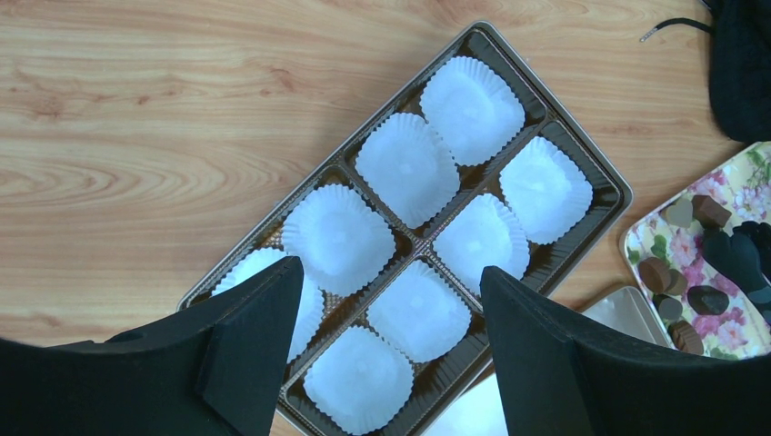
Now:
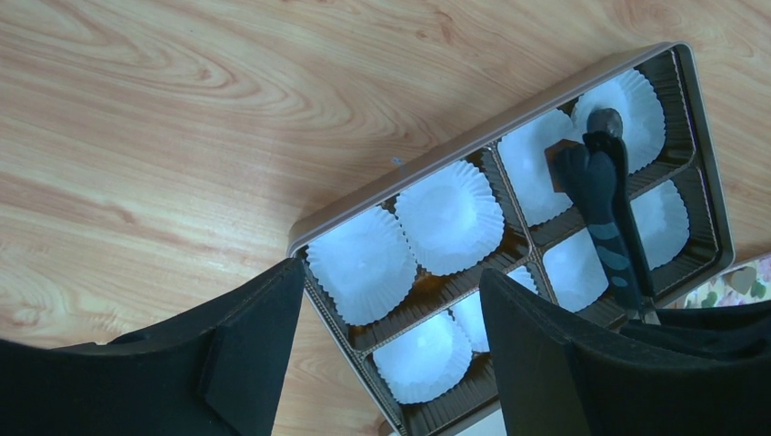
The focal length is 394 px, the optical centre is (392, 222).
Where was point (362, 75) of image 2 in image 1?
[224, 141]
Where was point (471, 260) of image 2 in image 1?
[373, 272]
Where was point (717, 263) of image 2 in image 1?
[622, 205]
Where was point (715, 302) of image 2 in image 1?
[666, 246]
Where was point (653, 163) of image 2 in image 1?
[522, 129]
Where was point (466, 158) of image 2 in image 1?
[329, 180]
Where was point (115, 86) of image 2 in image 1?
[18, 213]
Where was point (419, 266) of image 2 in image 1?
[323, 292]
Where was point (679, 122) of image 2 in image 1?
[521, 86]
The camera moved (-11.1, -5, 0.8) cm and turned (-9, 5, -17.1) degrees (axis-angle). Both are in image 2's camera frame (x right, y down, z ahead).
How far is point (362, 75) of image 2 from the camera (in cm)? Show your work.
Match in image 1: (224, 141)
Lens distortion: small
With the camera's turn undone = (224, 141) rotated by (9, -5, 17.1) degrees = (216, 13)
Shift in x = 216 - 362 = -146 px
Pixels from centre = 216 - 392 = -176 px
Depth = (focal length * move right - pixels from centre * move ahead) / shift = (394 * (-11.1) - (-176) * 0.8) / (-146) = (-4373.4 - (-140.8)) / (-146) = -4232.6 / (-146) = 29.0 cm
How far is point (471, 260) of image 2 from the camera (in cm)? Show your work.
Match in image 1: (373, 272)
Lens distortion: small
With the camera's turn undone = (373, 272) rotated by (9, -5, 17.1) degrees = (334, 198)
Shift in x = 334 - 471 = -137 px
Pixels from centre = 334 - 392 = -58 px
Depth = (focal length * move right - pixels from centre * move ahead) / shift = (394 * (-11.1) - (-58) * 0.8) / (-137) = (-4373.4 - (-46.4)) / (-137) = -4327 / (-137) = 31.6 cm
